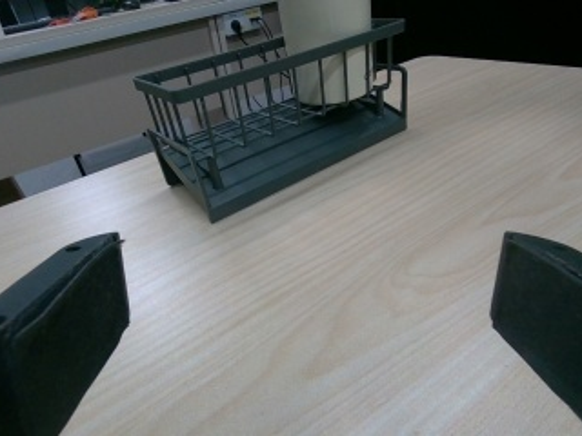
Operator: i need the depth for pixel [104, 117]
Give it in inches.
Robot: 56.9 in
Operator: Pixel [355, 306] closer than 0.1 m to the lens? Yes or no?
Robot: No
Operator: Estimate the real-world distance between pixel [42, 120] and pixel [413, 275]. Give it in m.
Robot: 1.486 m
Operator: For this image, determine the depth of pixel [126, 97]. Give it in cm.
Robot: 145.9 cm
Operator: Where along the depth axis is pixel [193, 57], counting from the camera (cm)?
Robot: 155.7 cm
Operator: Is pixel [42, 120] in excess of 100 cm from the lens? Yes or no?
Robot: Yes
